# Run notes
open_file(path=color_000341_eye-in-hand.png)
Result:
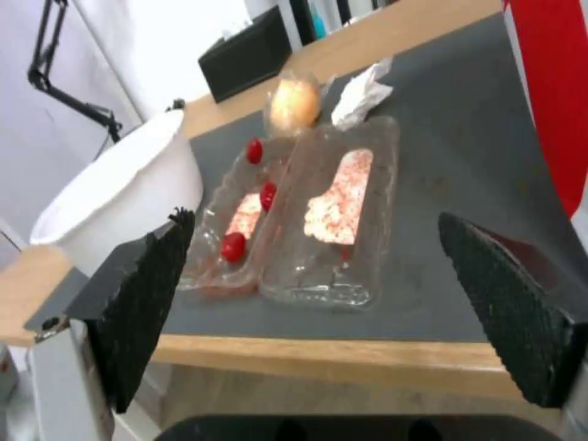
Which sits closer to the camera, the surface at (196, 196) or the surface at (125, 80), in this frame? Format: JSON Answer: {"result": "surface at (196, 196)"}
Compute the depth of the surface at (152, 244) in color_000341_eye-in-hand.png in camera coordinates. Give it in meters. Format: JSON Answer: {"result_m": 0.095}
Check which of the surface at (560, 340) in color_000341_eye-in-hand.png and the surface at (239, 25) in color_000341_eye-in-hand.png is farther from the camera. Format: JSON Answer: {"result": "surface at (239, 25) in color_000341_eye-in-hand.png"}
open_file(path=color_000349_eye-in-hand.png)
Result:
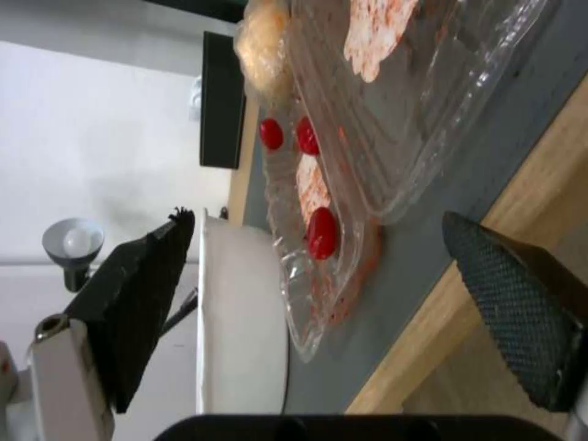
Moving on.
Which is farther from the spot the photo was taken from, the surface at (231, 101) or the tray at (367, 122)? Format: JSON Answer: {"result": "surface at (231, 101)"}
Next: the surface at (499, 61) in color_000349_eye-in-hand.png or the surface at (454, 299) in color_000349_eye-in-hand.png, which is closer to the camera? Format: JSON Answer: {"result": "surface at (499, 61) in color_000349_eye-in-hand.png"}
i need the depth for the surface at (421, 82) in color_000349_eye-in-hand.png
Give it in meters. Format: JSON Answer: {"result_m": 0.136}
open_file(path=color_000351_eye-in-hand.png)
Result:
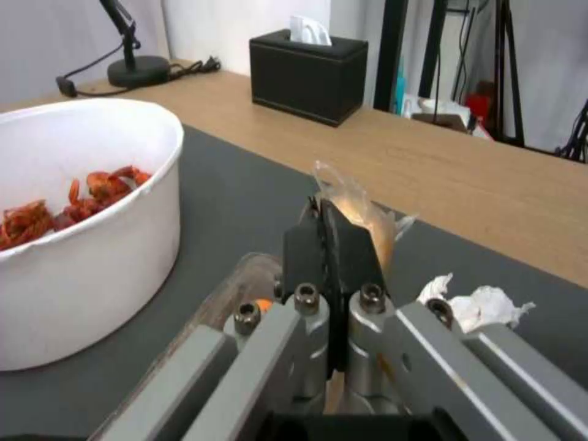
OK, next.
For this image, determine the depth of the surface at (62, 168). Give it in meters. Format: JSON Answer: {"result_m": 0.338}
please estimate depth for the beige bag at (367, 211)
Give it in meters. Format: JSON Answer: {"result_m": 0.265}
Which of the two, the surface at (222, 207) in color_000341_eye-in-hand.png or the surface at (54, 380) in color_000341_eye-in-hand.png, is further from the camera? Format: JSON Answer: {"result": "surface at (222, 207) in color_000341_eye-in-hand.png"}
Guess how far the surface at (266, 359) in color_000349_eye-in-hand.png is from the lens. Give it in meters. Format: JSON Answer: {"result_m": 0.305}
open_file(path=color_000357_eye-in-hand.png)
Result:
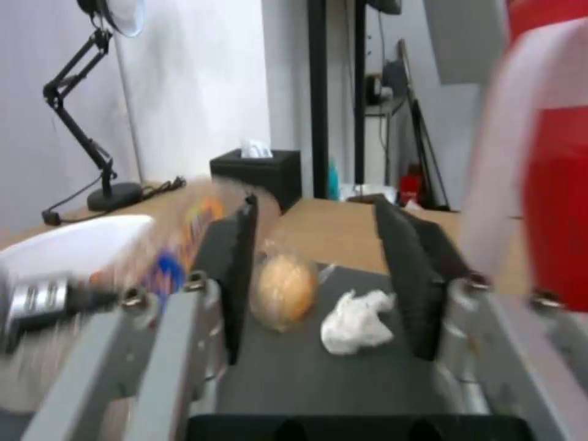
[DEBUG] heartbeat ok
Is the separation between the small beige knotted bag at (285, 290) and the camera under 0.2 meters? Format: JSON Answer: {"result": false}
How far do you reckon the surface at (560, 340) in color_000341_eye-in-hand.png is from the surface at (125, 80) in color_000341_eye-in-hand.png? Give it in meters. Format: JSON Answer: {"result_m": 1.193}
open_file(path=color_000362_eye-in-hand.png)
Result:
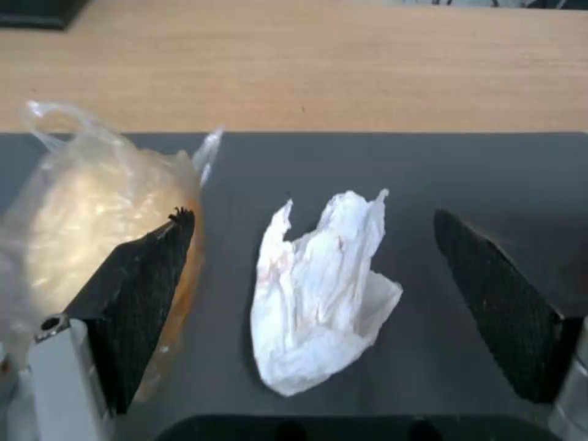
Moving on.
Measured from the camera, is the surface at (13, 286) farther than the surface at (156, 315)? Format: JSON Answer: {"result": true}
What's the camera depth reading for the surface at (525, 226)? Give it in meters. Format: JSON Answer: {"result_m": 0.220}
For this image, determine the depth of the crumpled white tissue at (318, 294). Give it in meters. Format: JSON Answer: {"result_m": 0.145}
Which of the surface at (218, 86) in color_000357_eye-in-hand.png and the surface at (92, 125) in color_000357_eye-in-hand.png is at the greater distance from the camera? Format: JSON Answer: {"result": "surface at (92, 125) in color_000357_eye-in-hand.png"}
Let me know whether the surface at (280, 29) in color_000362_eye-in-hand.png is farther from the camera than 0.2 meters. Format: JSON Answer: {"result": true}
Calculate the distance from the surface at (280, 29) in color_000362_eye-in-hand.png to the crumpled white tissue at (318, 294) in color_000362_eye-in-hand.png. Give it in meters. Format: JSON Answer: {"result_m": 0.313}
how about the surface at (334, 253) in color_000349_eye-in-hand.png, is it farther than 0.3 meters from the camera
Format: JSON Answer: {"result": false}
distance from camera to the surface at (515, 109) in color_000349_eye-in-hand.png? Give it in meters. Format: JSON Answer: {"result_m": 0.101}
